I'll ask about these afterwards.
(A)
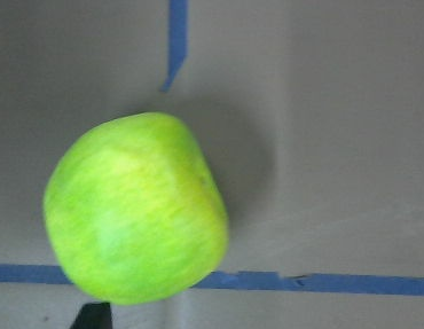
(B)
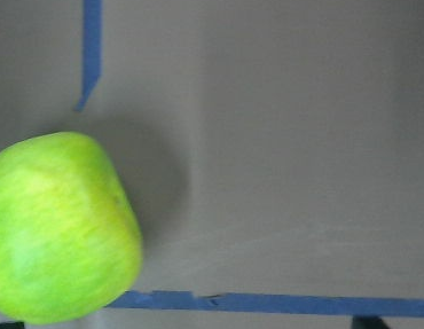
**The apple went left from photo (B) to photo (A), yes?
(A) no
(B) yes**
A

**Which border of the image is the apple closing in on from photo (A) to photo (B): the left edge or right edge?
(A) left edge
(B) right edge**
A

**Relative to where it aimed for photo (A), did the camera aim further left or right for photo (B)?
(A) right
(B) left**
A

